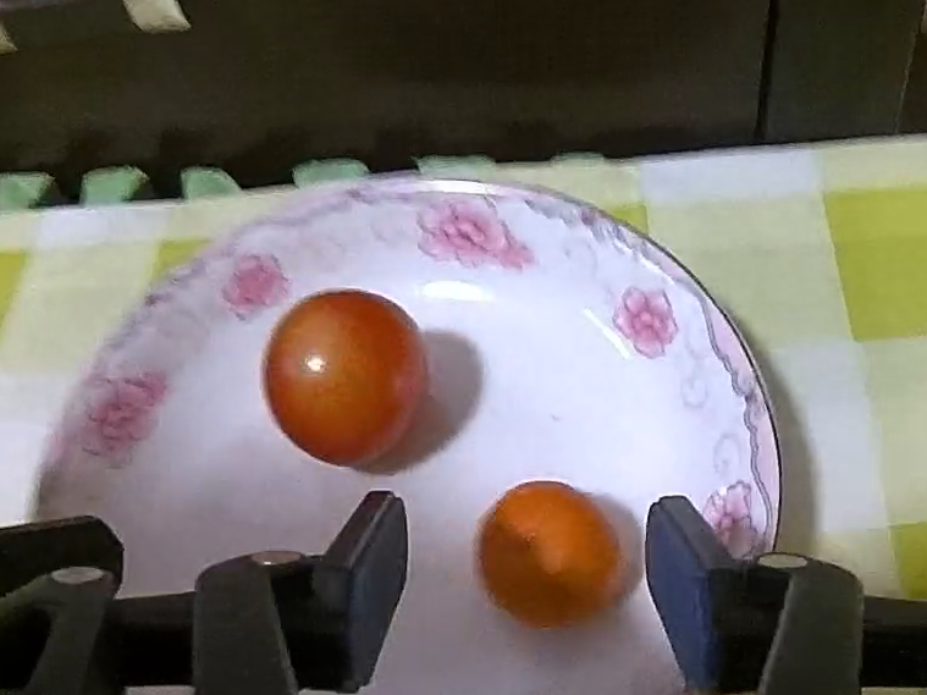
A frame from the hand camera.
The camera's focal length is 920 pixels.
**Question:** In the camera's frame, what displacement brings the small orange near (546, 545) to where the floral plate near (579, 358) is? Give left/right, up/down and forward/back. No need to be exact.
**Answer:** right: 1 cm; up: 4 cm; forward: 5 cm

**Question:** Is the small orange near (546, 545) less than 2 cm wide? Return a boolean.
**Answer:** false

